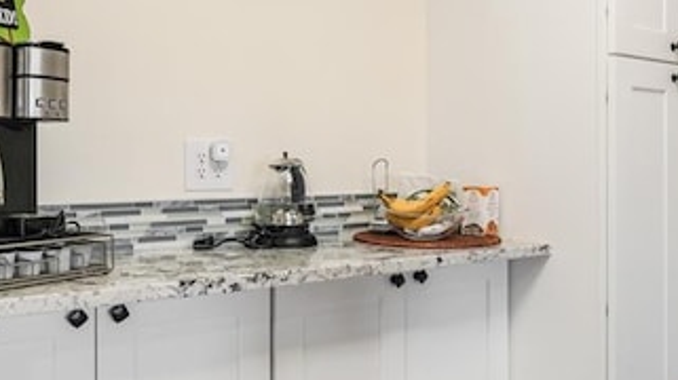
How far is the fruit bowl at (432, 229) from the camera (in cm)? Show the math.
Edge pixels: (394, 230), (461, 214)
Real size ≈ 18.2 cm
Size in the image = √((461 - 394)² + (230 - 214)²) = 69 px
Focal length ≈ 740 px
Distance = focal length × real size / size in the image = 740 × 18.2 / 69 = 195.2 cm
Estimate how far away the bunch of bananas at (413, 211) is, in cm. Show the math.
Edge pixels: (383, 215), (457, 203)
Real size ≈ 19.7 cm
Size in the image = √((457 - 383)² + (215 - 203)²) = 75 px
Distance = focal length × real size / size in the image = 740 × 19.7 / 75 = 194.4 cm
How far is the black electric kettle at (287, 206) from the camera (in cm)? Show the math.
Edge pixels: (284, 153), (284, 248)
Real size ≈ 24.3 cm
Size in the image = 248 - 153 = 95 px
Distance = focal length × real size / size in the image = 740 × 24.3 / 95 = 189.3 cm
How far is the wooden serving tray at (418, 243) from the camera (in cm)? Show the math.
Edge pixels: (353, 238), (500, 243)
Real size ≈ 38.7 cm
Size in the image = √((500 - 353)² + (243 - 238)²) = 147 px
Distance = focal length × real size / size in the image = 740 × 38.7 / 147 = 194.8 cm
